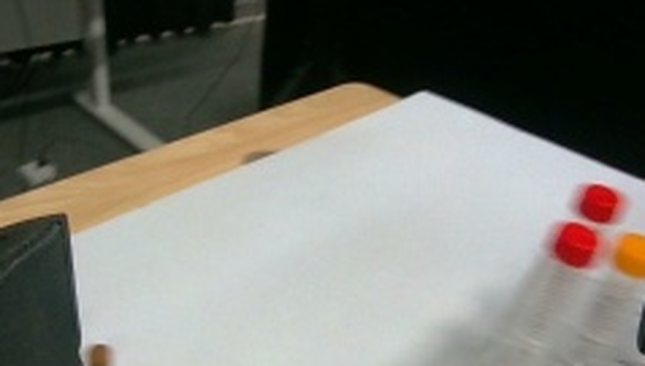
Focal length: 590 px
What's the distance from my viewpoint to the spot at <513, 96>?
Roughly 1.220 m
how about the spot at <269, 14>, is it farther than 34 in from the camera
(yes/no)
Yes
